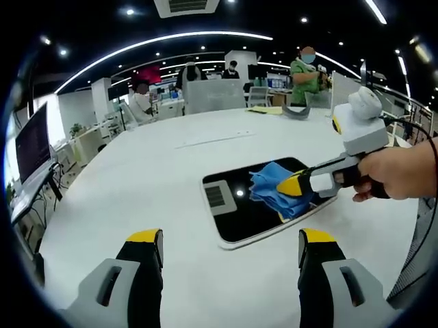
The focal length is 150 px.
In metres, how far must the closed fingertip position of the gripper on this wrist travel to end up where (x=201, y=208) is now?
0.12

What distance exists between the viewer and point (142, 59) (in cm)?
357.1

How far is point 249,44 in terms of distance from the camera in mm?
4170

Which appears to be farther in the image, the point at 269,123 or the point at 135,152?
the point at 269,123

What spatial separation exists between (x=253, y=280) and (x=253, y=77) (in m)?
4.50

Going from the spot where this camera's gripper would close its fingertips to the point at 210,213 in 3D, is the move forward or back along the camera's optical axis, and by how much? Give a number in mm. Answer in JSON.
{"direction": "forward", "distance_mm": 92}

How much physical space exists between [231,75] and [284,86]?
2.72 m

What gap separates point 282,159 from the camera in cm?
33.9

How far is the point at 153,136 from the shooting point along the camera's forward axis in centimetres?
63.0

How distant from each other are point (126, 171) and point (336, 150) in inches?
26.22

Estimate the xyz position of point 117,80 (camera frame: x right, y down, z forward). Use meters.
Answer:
(-4.742, -3.764, 4.084)

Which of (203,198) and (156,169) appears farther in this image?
(156,169)

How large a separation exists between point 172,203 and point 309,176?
0.23 meters

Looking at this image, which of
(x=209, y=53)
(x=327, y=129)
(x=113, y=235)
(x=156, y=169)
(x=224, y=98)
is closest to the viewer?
(x=113, y=235)

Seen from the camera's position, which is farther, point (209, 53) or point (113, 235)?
point (209, 53)

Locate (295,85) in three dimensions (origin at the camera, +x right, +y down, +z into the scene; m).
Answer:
(0.772, -0.913, 1.283)

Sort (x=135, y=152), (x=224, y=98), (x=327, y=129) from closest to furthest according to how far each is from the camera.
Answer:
(x=135, y=152), (x=327, y=129), (x=224, y=98)

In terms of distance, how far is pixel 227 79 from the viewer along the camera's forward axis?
102.2cm

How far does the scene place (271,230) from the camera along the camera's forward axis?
0.18 meters

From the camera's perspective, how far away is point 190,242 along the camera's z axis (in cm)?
17.6

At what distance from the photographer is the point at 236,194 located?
0.25m

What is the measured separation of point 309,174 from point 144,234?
0.646 feet

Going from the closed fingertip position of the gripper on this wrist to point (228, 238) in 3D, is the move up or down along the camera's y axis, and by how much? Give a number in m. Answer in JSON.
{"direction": "down", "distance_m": 0.044}

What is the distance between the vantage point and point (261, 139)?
0.47 meters

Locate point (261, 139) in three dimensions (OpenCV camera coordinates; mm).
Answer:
(117, -93, 473)

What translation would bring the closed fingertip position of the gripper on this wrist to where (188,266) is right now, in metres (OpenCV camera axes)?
(-0.044, 0.072, 0.020)

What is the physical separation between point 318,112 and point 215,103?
0.89 metres
